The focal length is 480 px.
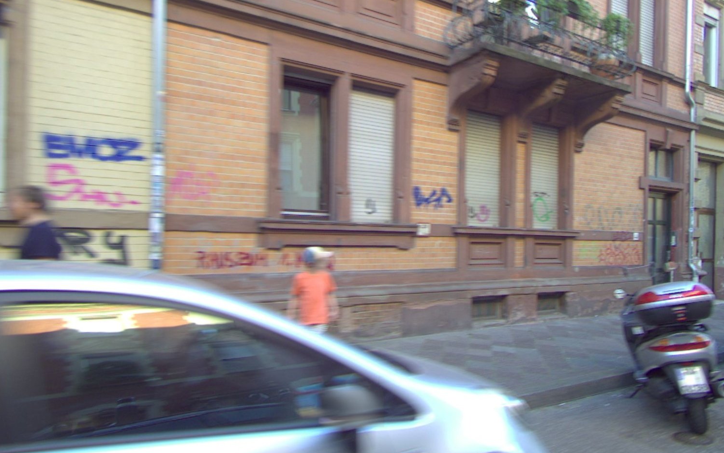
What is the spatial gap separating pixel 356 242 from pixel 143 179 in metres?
2.78

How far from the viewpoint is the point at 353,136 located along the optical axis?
6.71m

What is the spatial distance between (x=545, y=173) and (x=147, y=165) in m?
6.82

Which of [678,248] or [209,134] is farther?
[678,248]

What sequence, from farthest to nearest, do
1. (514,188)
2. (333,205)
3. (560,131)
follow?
1. (560,131)
2. (514,188)
3. (333,205)

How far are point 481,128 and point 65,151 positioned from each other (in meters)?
5.98

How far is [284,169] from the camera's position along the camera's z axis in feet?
22.1

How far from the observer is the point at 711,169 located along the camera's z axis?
41.0 feet

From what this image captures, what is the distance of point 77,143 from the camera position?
4840 mm

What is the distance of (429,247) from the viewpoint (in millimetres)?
7220

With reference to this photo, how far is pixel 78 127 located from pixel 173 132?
2.99 ft

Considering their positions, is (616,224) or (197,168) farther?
(616,224)

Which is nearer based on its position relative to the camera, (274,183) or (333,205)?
(274,183)

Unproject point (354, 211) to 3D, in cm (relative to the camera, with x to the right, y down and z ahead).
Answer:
(-11, -20, 670)

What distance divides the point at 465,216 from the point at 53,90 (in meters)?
5.80

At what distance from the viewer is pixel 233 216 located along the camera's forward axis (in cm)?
562

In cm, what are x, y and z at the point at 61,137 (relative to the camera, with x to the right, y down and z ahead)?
(-300, -85, 475)

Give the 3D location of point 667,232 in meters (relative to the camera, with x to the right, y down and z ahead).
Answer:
(6.97, 0.15, 10.95)

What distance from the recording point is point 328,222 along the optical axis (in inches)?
244

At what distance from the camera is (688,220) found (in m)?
11.2

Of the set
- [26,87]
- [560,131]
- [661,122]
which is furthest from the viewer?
[661,122]

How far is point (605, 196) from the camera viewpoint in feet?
31.4

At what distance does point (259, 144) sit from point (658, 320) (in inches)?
176
